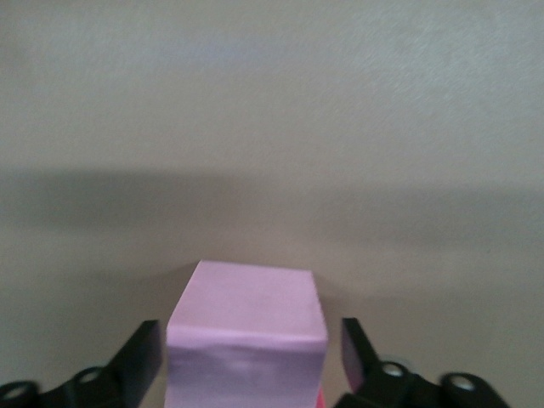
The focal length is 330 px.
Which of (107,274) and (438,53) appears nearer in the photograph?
(438,53)

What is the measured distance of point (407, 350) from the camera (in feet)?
0.62

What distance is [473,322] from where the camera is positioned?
185mm

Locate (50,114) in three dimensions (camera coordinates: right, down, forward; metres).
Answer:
(-0.113, -0.046, 0.164)

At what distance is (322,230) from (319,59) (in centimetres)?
8.5

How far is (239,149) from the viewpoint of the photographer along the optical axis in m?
0.17

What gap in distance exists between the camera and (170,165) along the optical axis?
0.554 feet

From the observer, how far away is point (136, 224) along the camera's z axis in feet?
0.58

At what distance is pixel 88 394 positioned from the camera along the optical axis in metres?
0.10

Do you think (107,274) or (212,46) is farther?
(107,274)

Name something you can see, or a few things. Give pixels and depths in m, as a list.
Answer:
- pink block (246, 341): 0.122 m

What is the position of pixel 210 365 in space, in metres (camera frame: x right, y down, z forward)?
(-0.024, 0.061, 0.124)

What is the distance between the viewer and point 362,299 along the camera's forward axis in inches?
7.23

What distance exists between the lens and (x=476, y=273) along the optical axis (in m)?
0.18

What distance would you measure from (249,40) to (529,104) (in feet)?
0.46

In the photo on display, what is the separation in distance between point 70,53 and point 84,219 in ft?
0.28

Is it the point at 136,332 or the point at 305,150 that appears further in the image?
the point at 305,150

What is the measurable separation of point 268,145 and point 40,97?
116mm
